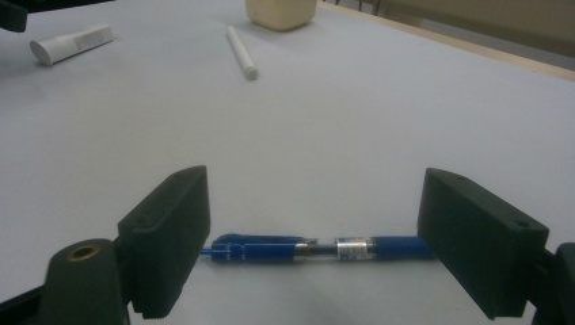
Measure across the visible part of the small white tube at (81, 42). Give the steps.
Real size ≈ 8.9 cm
Opposite edges: (35, 54), (112, 35)
Apparent size = √((112 − 35)² + (54 − 35)²) = 79 px
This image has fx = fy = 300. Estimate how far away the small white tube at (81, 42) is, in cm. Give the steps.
Distance = focal length × real size ÷ apparent size = 300 × 8.9 ÷ 79 = 33.8 cm
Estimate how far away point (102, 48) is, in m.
0.368
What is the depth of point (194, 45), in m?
0.377
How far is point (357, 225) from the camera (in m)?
0.179
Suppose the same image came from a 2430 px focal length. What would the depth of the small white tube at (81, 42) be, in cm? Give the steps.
Distance = focal length × real size ÷ apparent size = 2430 × 8.9 ÷ 79 = 273.8 cm
